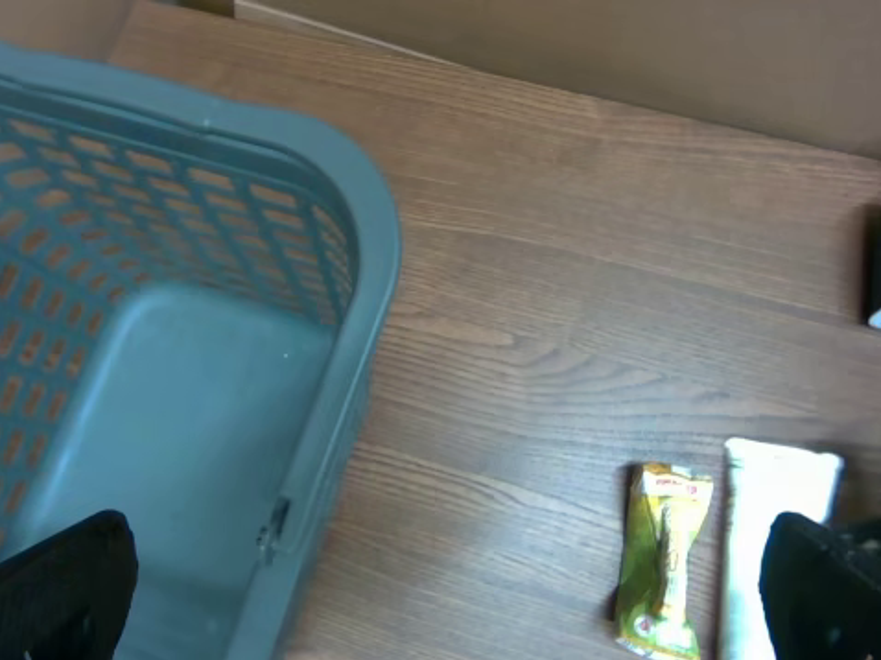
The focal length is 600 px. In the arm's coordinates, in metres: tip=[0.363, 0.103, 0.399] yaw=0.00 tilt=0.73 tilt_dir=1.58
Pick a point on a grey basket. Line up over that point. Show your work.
Grey basket: pixel (122, 231)
Where the gripper would land: (437, 511)
Offset right in the image ≈ -0.224 m
Offset up in the image ≈ 0.189 m
Image right, in the arm's axes = (cos(yaw), sin(yaw)) = (cos(0.00), sin(0.00)) = (1.000, 0.000)
Image up, in the arm's axes = (-sin(yaw), cos(yaw)) = (0.000, 1.000)
Move = offset right · image right + offset up · image up = -0.224 · (1.000, 0.000) + 0.189 · (0.000, 1.000) = (-0.224, 0.189) m
Target = tip + move = (0.363, 0.103) + (-0.224, 0.189) = (0.139, 0.292) m
Length of the move = √((-0.224)² + 0.189²) = 0.293 m
Lined up before the move (within 0.02 m)? 0.293 ≥ 0.02, so no
